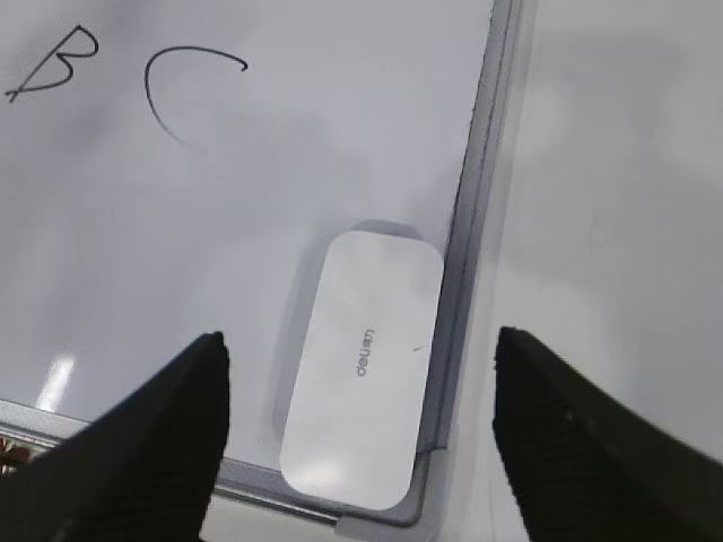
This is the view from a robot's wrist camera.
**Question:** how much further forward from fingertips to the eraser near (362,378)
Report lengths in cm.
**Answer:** around 11.1 cm

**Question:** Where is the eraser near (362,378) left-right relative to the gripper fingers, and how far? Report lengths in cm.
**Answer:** right: 0.3 cm

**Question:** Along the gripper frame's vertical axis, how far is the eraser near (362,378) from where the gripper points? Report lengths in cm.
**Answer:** down: 8.9 cm

